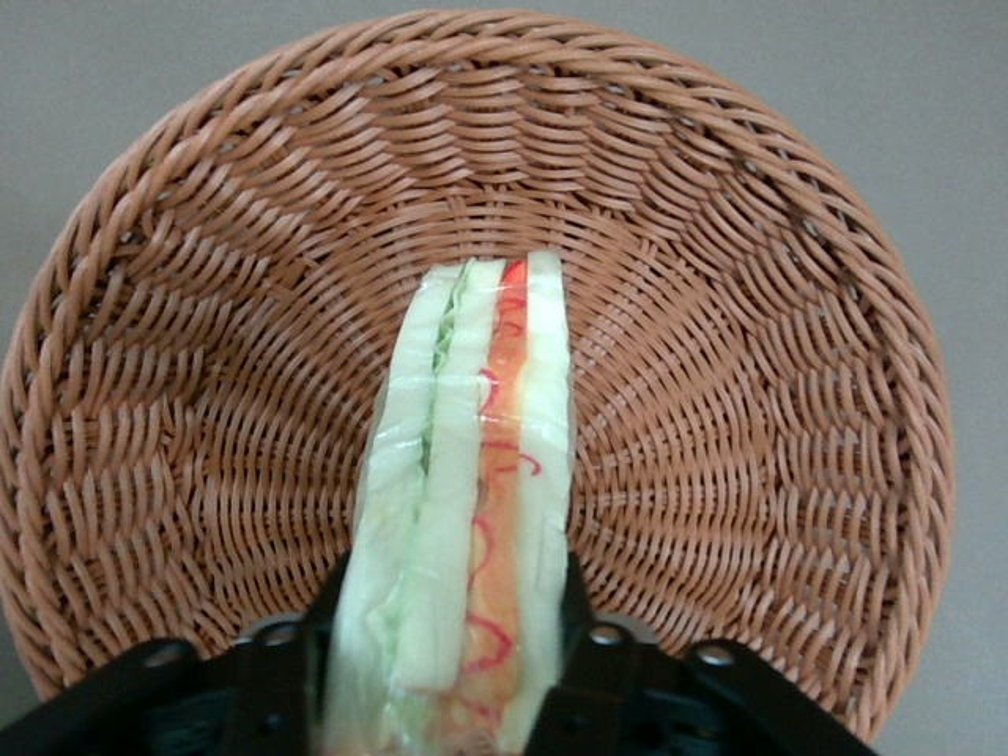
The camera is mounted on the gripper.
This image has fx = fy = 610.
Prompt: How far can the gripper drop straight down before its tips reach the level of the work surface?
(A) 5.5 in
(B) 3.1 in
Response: B

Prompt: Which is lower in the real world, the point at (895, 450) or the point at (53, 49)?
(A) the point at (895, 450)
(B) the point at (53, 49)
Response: B

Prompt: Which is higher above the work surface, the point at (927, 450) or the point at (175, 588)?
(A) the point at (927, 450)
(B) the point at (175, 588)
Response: A

